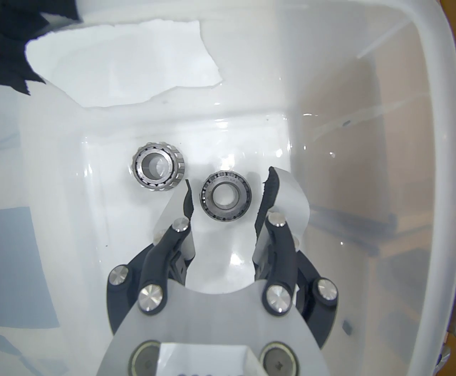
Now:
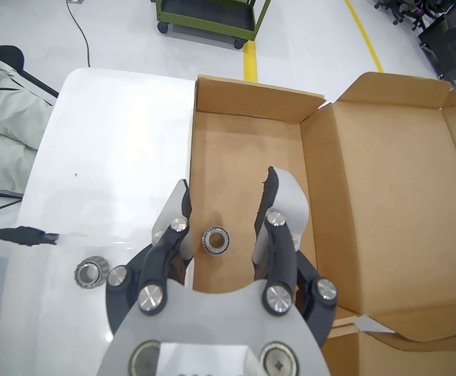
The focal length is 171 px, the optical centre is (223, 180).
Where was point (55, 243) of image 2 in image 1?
[75, 3]
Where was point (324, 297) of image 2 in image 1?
on the gripper
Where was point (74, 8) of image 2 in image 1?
out of view
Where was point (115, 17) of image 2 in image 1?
out of view
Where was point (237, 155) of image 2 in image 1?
out of view
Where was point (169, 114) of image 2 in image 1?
out of view
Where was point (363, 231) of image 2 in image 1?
out of view
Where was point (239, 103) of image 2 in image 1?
out of view
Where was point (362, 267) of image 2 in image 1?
out of view
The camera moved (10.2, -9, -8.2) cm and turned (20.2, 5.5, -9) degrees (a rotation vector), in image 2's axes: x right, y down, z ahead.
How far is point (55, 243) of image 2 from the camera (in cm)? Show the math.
Same point in image 1: (75, 3)
Lens distortion: too large to triangulate
Depth: about 13.3 cm
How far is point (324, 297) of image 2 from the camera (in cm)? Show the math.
Same point in image 1: it moves with the camera, so can't triangulate
Depth: about 6.1 cm
